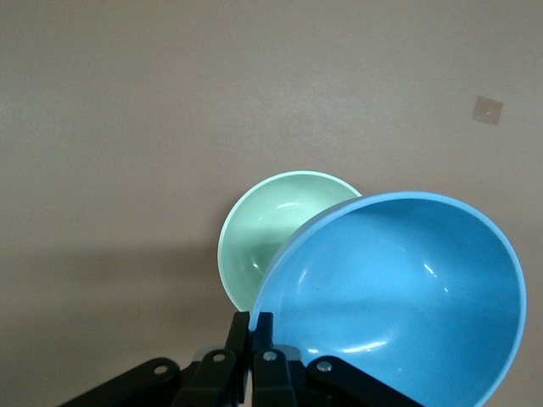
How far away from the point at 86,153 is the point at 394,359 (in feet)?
0.94

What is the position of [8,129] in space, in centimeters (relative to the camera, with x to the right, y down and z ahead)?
(-23.0, -6.7, 28.2)

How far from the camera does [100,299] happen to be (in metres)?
0.30

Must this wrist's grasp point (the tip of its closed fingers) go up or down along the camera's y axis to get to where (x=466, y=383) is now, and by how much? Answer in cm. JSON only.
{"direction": "down", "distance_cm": 1.9}

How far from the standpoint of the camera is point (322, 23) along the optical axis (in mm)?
297

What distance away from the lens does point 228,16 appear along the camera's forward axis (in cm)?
28.9

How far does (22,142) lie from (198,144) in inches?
5.95

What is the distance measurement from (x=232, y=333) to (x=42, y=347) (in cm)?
26.8

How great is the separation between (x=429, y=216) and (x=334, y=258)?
50 mm

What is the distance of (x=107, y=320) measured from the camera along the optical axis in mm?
306

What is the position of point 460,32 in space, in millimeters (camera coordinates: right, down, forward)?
(176, -165, 309)

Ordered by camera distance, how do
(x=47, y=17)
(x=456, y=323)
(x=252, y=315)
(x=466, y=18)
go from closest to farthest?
(x=252, y=315) → (x=456, y=323) → (x=47, y=17) → (x=466, y=18)

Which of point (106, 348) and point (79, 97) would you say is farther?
point (106, 348)

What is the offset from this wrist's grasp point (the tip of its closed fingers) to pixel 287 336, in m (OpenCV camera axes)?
(0.017, 0.004, 0.005)

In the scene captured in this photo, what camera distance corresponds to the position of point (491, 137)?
32.2cm

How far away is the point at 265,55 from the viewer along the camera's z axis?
0.29m

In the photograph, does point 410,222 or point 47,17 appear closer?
point 410,222

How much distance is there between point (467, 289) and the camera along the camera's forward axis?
159mm

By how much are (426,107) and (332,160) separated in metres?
0.10

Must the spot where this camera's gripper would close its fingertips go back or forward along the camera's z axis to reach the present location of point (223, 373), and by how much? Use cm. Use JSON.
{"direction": "back", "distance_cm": 5.8}

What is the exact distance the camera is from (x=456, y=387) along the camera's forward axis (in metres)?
0.15

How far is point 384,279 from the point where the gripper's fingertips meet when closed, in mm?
73

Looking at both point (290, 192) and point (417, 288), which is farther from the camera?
point (290, 192)

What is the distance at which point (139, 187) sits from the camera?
29.7 cm

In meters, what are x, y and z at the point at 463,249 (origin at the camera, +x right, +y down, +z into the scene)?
(0.091, 0.020, 0.156)

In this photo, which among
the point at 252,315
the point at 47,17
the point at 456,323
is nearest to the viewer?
the point at 252,315

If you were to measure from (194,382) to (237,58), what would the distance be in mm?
270
